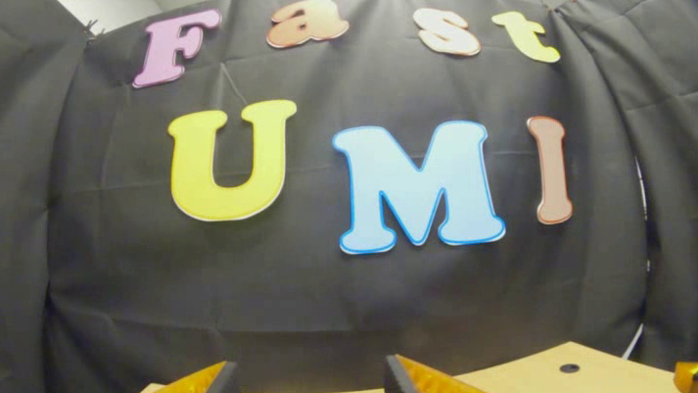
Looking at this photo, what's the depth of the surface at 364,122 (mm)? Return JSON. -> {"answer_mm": 747}
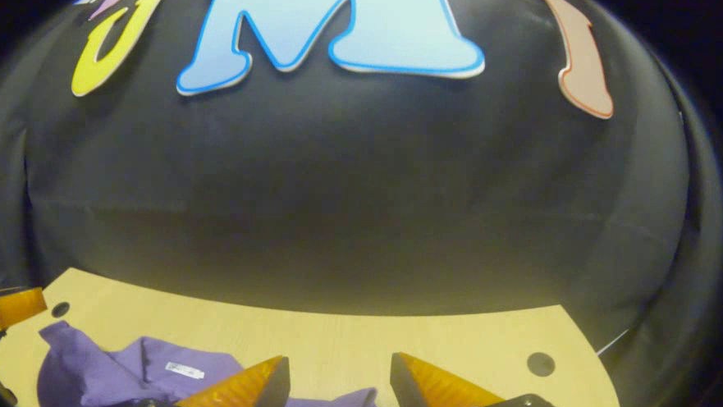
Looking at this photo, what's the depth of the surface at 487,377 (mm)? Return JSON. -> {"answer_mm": 224}
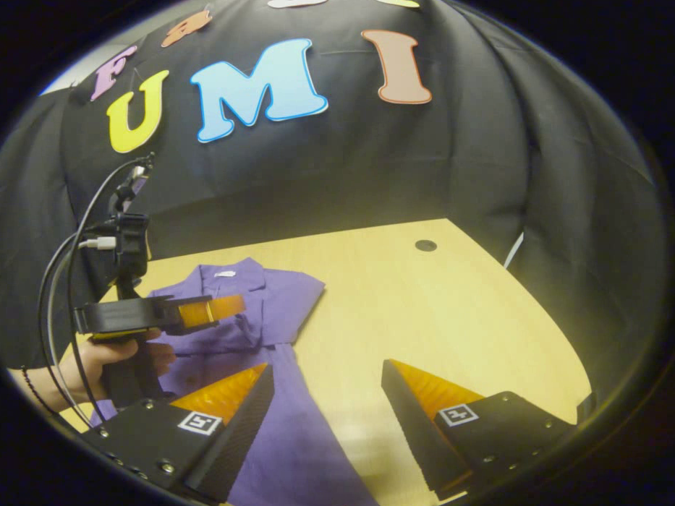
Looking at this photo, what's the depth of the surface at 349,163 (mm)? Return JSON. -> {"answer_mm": 541}
